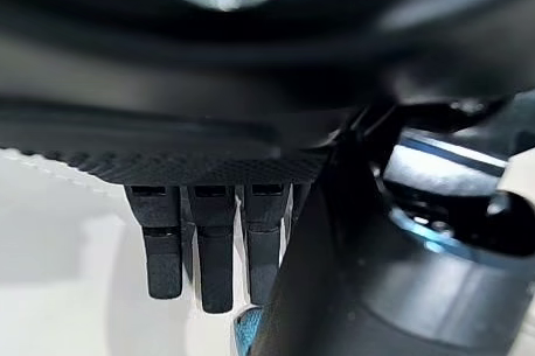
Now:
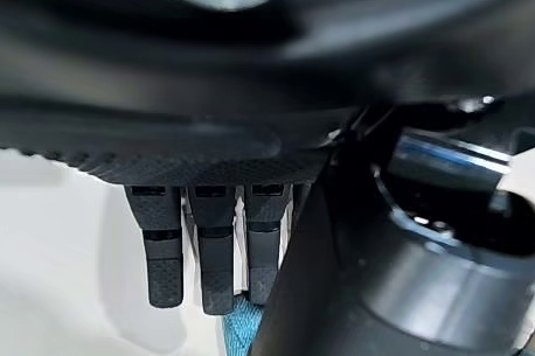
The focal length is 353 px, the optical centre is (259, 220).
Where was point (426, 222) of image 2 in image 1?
on the gripper
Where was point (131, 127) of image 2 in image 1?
on the gripper
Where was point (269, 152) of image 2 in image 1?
on the gripper
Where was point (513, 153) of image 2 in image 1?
on the gripper
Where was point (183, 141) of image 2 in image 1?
on the gripper
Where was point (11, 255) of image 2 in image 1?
[40, 294]
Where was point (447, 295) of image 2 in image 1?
moved
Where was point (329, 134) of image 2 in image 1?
on the gripper
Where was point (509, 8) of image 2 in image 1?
on the gripper
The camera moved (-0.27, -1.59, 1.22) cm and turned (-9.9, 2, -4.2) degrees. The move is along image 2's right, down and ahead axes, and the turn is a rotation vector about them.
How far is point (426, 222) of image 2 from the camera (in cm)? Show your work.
Same point in image 1: it moves with the camera, so can't triangulate
Depth ≈ 5.1 cm
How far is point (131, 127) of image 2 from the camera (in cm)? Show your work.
Same point in image 1: it moves with the camera, so can't triangulate
Depth ≈ 5.5 cm
